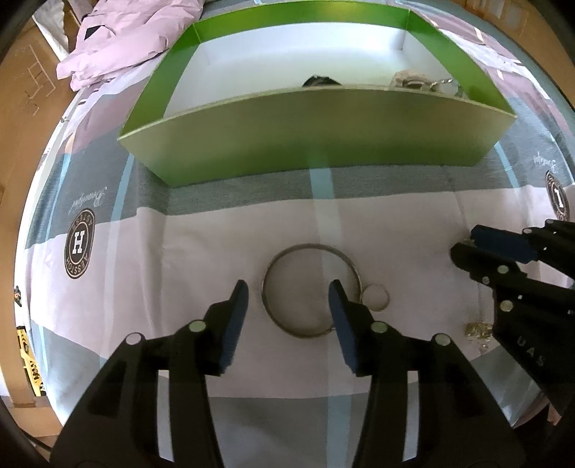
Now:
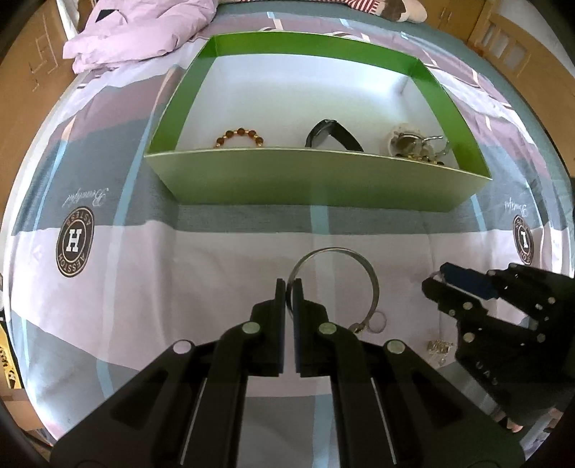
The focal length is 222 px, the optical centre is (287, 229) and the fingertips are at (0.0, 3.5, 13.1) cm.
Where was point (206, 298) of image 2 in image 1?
[195, 284]
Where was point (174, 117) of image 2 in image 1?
[153, 99]
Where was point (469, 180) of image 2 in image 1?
[490, 119]
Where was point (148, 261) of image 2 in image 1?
[138, 250]
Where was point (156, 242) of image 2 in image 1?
[144, 229]
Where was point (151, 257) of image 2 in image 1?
[140, 246]
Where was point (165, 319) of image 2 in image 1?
[154, 310]
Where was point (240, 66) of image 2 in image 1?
[225, 49]
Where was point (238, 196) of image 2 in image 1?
[227, 168]
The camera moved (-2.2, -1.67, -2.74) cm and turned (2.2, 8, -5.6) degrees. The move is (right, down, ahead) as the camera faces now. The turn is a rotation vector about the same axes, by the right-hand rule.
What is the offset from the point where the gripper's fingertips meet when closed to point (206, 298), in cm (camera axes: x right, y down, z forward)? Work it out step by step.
In image 1: (195, 284)
Lens distortion: small
Corrected for the turn = (195, 284) rotated by (-2.2, -8, 5.6) degrees = (149, 286)
Disparity in x = 149 - 206 = -57 px
Pixels from centre = 149 - 287 = -138 px
Depth = (focal length × move right - pixels from centre × move ahead) / disparity = (222 × (-2.2) - (-138) × (-2.74)) / (-57) = (-488.4 - 378.12) / (-57) = -866.52 / (-57) = 15.2 cm
Right of the camera ≈ -6.1 cm
Down from the camera ≈ 5.2 cm
Offset = (right, down, depth) - fingertips = (-6.1, 5.2, 15.2) - (0.0, 3.5, 13.1) = (-6.1, 1.7, 2.1) cm
Between the fingers? no
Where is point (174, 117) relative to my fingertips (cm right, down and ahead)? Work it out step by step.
In image 1: (153, 99)
Lens distortion: too large to triangulate
Estimated depth ≈ 14.4 cm
Right of the camera ≈ -9.0 cm
Down from the camera ≈ -8.9 cm
Offset = (right, down, depth) - fingertips = (-9.0, -8.9, 14.4) - (0.0, 3.5, 13.1) = (-9.0, -12.4, 1.3) cm
Between the fingers? no
